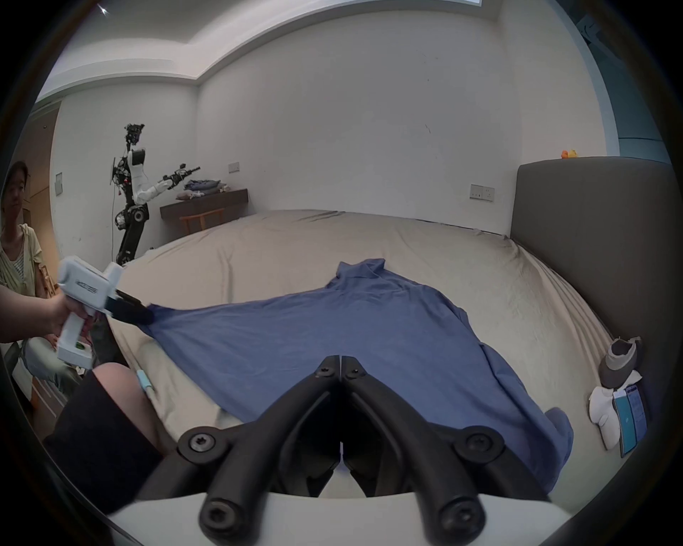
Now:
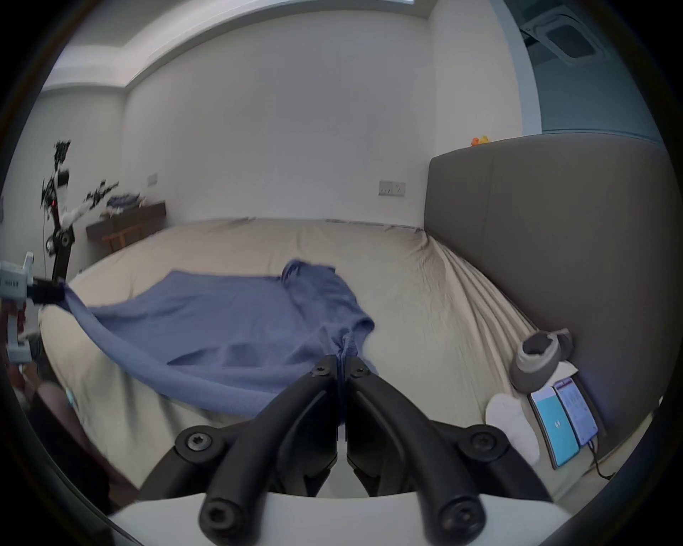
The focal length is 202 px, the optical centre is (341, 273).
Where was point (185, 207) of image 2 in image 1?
[270, 196]
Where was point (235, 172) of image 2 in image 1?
[325, 166]
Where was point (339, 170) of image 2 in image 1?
[432, 171]
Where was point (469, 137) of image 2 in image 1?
[555, 150]
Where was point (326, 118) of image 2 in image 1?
[417, 118]
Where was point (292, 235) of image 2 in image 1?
[392, 231]
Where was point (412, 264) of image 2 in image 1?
[514, 270]
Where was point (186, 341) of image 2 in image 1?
[319, 323]
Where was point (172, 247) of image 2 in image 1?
[264, 232]
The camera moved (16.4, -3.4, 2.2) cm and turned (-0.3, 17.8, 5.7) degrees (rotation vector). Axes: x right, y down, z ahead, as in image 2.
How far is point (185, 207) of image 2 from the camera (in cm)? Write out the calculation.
Same point in image 1: (270, 196)
Lens distortion: too large to triangulate
Estimated depth ≈ 135.0 cm
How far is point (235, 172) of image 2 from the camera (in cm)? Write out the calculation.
Same point in image 1: (325, 166)
Lens distortion: too large to triangulate
Estimated depth ≈ 123.3 cm
